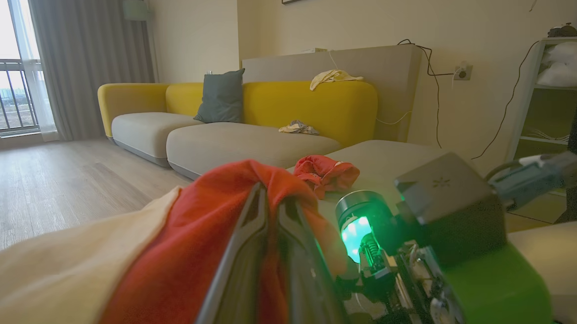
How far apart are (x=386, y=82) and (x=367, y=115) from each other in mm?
240

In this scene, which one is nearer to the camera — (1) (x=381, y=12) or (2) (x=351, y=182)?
(2) (x=351, y=182)

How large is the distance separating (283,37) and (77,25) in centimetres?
241.2

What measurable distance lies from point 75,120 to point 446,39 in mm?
3730

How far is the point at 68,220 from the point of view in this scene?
114.3cm

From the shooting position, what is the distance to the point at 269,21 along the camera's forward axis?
7.525 ft

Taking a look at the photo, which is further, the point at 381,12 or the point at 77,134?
the point at 77,134

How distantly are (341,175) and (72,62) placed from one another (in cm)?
350.3

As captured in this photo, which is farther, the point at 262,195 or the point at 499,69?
the point at 499,69

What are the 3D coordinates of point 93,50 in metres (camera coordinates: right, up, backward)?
(-2.342, 1.350, -2.744)

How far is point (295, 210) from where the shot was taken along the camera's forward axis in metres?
0.09

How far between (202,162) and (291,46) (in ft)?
4.71

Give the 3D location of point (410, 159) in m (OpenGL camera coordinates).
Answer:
(0.461, 0.009, -0.934)

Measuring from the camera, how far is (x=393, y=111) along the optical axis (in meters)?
1.47

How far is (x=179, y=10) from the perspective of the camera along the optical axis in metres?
2.66

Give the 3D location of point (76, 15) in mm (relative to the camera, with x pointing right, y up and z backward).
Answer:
(-2394, 1666, -2527)

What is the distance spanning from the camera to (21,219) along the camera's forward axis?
113.5cm

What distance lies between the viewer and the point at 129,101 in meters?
2.45

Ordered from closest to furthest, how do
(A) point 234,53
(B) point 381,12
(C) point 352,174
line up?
(C) point 352,174
(B) point 381,12
(A) point 234,53

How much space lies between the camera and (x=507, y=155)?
136.6cm

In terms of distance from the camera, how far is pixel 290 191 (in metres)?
0.10

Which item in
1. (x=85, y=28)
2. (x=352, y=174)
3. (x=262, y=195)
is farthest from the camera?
(x=85, y=28)

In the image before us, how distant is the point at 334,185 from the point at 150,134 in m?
1.67
